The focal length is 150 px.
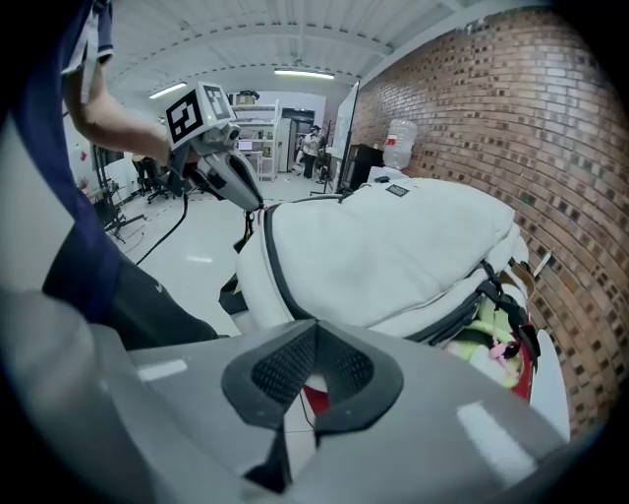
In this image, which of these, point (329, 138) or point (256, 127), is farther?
point (329, 138)

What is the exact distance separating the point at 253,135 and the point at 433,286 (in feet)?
14.918

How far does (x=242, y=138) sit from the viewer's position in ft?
10.205

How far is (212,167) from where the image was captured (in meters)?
0.162

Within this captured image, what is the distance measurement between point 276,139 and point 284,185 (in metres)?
1.285

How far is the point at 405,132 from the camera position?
0.946 metres

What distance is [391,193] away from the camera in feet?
0.915

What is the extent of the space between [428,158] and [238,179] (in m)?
1.486

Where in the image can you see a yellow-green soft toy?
[496,335]

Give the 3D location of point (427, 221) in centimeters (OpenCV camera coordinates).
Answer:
(16.4, -3.8, 19.3)

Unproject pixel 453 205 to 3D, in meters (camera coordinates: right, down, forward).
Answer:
(0.229, -0.071, 0.195)

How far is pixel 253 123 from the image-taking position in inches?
113.43

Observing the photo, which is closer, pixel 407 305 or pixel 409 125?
pixel 407 305

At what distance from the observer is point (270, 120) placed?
3.114 m

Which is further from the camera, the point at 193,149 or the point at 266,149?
the point at 266,149

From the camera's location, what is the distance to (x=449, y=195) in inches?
8.57

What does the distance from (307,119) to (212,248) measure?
187.94 inches

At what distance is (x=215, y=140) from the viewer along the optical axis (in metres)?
0.153
